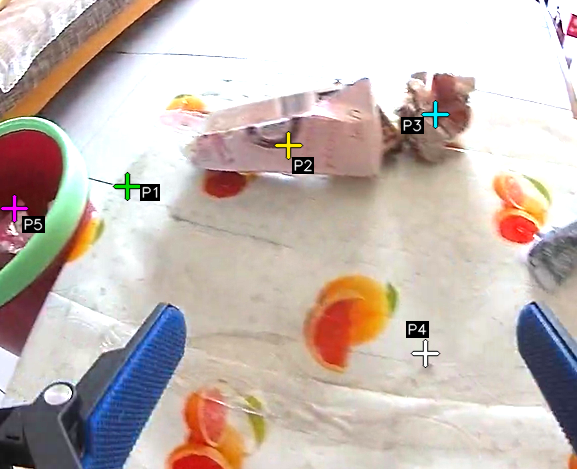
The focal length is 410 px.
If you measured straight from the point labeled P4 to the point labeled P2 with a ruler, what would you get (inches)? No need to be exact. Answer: They're about 7 inches apart.
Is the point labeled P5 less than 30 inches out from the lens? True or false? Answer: True
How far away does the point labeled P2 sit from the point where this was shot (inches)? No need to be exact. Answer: I'd estimate 12 inches.
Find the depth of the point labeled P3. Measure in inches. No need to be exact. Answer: About 12 inches.
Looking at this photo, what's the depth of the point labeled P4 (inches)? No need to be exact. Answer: Its depth is about 10 inches.
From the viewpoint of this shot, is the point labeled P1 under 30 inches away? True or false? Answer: True
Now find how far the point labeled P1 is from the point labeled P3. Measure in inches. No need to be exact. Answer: Somewhere around 11 inches.
